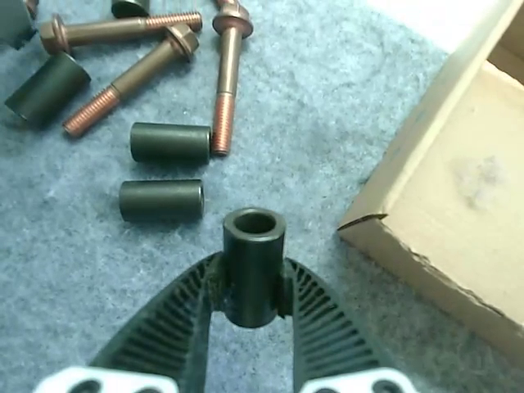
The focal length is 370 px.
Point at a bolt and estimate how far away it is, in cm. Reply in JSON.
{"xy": [181, 42], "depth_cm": 17.5}
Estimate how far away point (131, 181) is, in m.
0.16
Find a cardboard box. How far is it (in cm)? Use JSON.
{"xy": [437, 213], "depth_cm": 18.7}
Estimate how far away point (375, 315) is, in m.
0.17
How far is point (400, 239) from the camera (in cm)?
13.0
